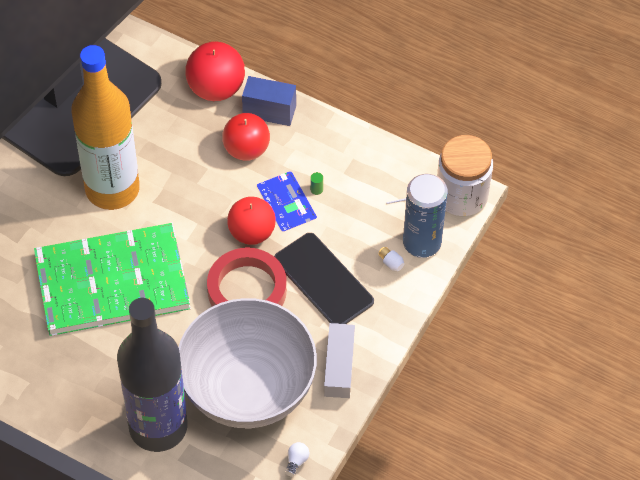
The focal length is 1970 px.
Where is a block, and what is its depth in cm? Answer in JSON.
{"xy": [269, 100], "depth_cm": 274.5}
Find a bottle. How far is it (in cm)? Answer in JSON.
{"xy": [151, 382], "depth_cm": 235.6}
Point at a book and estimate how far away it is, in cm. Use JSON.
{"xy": [110, 278], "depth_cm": 263.1}
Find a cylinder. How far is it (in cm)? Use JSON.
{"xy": [316, 183], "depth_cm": 269.9}
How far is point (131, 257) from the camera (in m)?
2.65
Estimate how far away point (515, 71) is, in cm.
374.6
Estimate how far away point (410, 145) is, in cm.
276.8
